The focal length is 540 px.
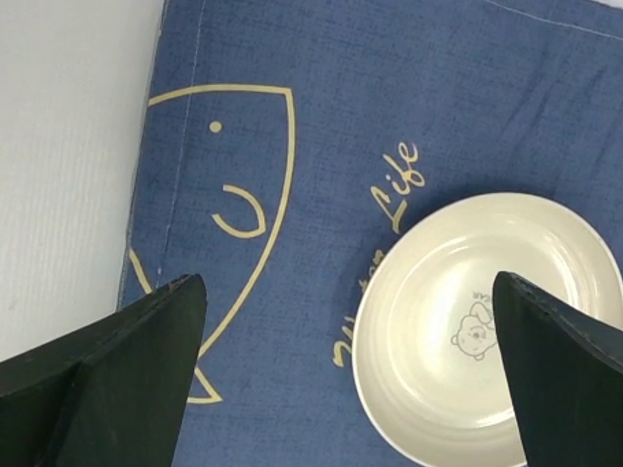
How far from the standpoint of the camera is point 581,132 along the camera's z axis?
356 millimetres

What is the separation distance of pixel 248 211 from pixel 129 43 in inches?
4.73

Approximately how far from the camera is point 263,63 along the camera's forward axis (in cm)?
31.9

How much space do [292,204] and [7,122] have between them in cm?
17.0

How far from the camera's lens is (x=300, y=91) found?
0.326 meters

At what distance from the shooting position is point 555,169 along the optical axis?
36.0 cm

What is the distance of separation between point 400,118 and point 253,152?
0.096 m

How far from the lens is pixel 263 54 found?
0.317m

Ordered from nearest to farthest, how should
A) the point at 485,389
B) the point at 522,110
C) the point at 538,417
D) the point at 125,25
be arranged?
the point at 538,417 → the point at 125,25 → the point at 522,110 → the point at 485,389

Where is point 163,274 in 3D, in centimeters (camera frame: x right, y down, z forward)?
(-9.1, 2.5, 33.7)

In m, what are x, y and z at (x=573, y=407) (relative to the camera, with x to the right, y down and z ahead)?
(0.047, 0.031, 0.094)

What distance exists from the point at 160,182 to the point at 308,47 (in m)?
0.121

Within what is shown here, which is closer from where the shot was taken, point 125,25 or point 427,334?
point 125,25

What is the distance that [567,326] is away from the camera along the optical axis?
9.9 cm

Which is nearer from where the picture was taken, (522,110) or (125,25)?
(125,25)

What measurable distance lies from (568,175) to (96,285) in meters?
0.322

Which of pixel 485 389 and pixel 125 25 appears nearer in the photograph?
pixel 125 25

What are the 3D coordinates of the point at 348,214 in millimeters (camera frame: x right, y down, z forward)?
(24, -13, 348)

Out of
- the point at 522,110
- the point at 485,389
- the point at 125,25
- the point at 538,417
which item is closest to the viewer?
the point at 538,417

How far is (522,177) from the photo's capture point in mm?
359

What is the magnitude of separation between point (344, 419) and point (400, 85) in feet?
0.756

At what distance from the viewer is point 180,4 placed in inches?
12.14

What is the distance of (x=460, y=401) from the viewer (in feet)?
1.256
